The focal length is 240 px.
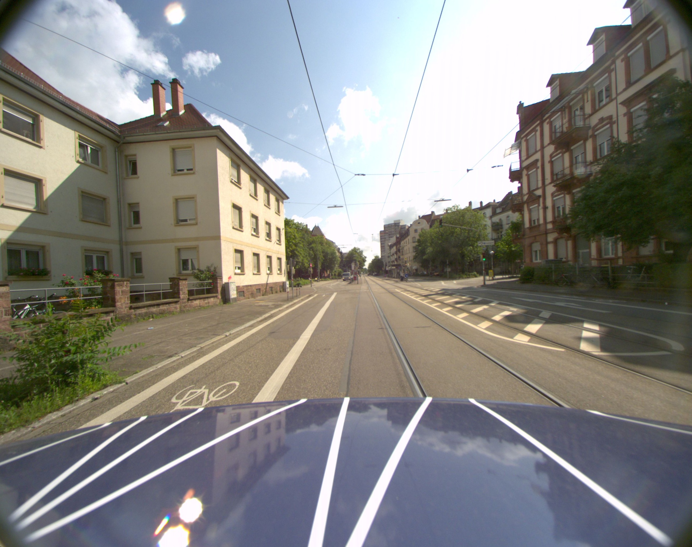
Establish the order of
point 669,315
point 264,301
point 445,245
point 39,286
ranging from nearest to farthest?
point 669,315 → point 39,286 → point 264,301 → point 445,245

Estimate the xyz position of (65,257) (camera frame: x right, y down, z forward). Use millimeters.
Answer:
(-13584, -889, 11687)

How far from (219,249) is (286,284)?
1116 centimetres

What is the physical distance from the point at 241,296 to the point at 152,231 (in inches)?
249

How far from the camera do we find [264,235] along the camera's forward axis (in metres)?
20.6

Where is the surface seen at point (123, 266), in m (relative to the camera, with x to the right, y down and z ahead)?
(-13.36, -0.55, 14.51)

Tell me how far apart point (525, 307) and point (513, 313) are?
63.6 inches

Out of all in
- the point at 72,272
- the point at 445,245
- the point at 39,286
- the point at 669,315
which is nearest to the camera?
the point at 669,315

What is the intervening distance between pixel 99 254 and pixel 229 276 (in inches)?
262

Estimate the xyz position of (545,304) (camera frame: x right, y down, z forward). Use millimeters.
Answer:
(8327, 1193, 10205)

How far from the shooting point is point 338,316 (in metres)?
9.53

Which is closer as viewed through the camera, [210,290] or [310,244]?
[210,290]

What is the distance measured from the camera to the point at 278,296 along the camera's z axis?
65.4 feet

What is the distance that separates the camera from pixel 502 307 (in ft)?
32.4

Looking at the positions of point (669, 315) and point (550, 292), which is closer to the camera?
point (669, 315)

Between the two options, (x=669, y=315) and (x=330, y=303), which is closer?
(x=669, y=315)

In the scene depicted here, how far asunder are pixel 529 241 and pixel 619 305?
19.3 m

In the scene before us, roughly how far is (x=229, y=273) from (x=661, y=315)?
60.9 ft

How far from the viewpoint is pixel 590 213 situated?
512 inches

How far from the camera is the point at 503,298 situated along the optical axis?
42.0ft

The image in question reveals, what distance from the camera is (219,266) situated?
14.3 m

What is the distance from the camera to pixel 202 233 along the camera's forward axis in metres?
14.3

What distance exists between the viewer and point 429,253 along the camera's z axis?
53138 millimetres
